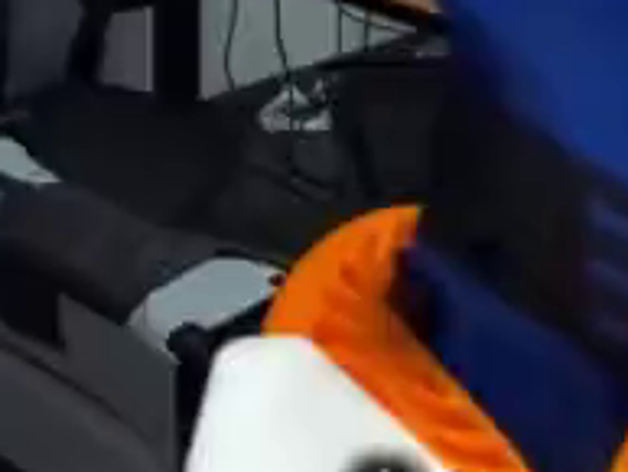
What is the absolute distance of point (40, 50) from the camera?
7.928 feet

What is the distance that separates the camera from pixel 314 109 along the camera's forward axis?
2825mm

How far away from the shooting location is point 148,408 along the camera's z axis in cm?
43.9

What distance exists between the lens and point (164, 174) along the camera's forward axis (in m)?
1.77

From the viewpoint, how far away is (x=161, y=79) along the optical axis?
2.19 meters

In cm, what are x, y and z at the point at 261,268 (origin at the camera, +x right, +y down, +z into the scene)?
(-1.8, 1.1, 44.4)

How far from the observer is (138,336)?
16.82 inches

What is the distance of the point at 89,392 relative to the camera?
47.1 centimetres

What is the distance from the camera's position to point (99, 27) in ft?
6.45

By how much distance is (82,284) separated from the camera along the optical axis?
0.45 m
